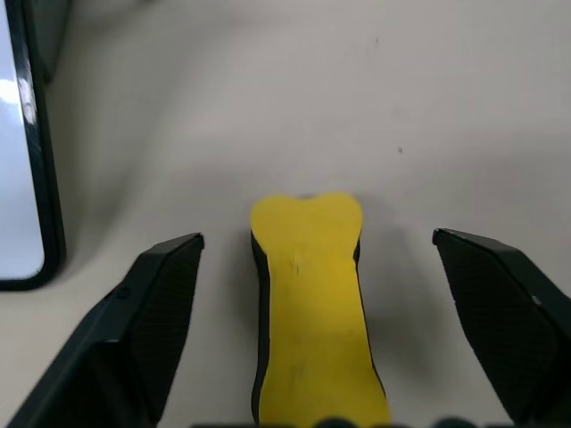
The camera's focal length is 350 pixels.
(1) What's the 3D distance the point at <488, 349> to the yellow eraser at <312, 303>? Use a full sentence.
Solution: Measured in 3D, the distance from the point at <488, 349> to the yellow eraser at <312, 303> is 4.5 cm.
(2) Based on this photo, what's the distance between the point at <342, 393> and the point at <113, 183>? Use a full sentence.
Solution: Measured point to point, the point at <342, 393> and the point at <113, 183> are 10.6 cm apart.
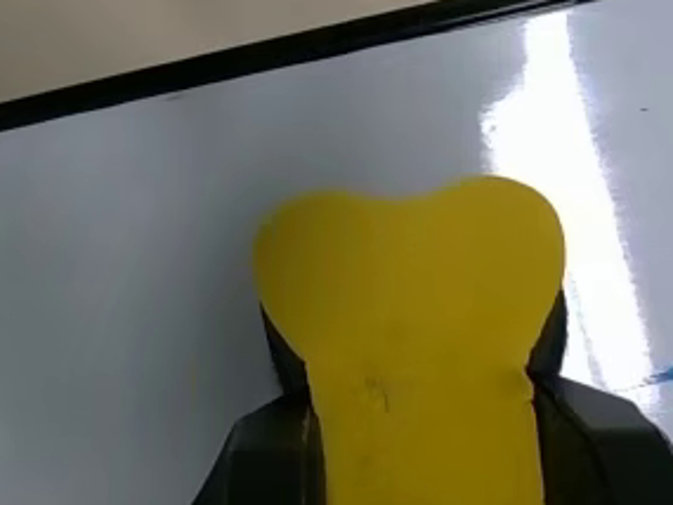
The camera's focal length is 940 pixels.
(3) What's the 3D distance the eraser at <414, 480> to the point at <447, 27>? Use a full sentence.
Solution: Measured in 3D, the distance from the eraser at <414, 480> to the point at <447, 27> is 6.9 cm.
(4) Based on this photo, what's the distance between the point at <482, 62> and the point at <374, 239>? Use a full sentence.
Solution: Measured point to point, the point at <482, 62> and the point at <374, 239> are 4.3 cm apart.
